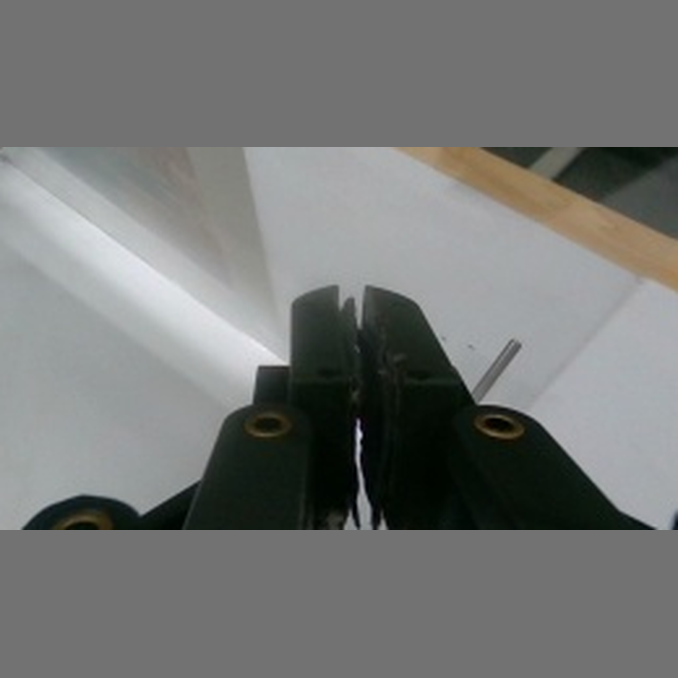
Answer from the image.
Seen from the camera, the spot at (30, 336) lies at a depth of 255 mm.
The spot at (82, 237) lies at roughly 300 mm from the camera.
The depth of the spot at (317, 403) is 81 mm.
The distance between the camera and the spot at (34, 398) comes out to 236 mm.
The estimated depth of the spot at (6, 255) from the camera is 283 mm.
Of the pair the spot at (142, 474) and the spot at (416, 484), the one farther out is the spot at (142, 474).
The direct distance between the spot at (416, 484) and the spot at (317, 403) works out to 18 mm.
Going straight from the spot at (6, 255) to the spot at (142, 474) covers 150 mm.
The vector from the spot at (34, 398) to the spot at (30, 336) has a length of 36 mm.
